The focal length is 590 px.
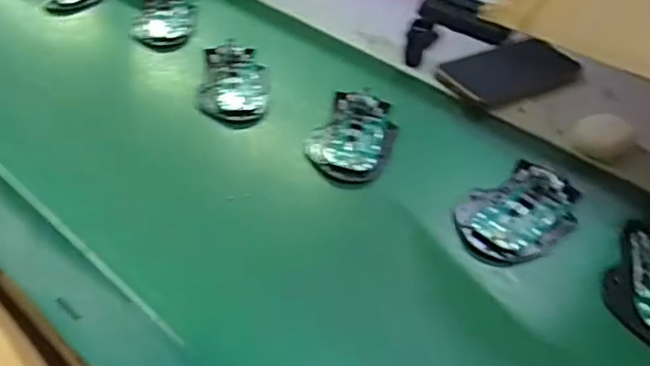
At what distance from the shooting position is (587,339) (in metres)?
0.468

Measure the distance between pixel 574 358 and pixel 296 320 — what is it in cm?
21.0

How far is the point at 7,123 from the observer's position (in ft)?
1.733

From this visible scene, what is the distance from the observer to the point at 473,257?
1.651ft

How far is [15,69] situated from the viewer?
0.586m

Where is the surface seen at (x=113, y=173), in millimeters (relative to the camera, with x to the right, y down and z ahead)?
(-200, -9, 530)

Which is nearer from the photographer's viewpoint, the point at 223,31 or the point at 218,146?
the point at 218,146

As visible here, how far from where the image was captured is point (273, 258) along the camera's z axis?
537mm

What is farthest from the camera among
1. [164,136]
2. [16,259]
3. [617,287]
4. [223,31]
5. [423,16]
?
[423,16]

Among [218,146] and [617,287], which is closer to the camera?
[617,287]

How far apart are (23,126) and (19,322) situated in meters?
0.199

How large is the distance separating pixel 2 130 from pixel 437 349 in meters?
0.438

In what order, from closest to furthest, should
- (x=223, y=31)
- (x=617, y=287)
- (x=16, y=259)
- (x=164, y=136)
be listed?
(x=16, y=259)
(x=617, y=287)
(x=164, y=136)
(x=223, y=31)

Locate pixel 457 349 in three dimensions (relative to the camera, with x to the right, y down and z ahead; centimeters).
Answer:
(10.0, 13.3, 49.8)

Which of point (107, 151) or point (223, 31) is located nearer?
point (107, 151)

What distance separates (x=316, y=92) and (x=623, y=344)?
342 millimetres

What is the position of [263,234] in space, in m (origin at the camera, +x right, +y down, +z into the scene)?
(-0.058, 0.047, 0.539)

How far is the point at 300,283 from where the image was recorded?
53.4 centimetres

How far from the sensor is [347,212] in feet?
1.751

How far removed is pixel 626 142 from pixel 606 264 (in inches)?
5.18

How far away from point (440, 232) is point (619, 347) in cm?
14.2

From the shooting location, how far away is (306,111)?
23.70 inches

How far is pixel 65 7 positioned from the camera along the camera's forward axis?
66.8cm
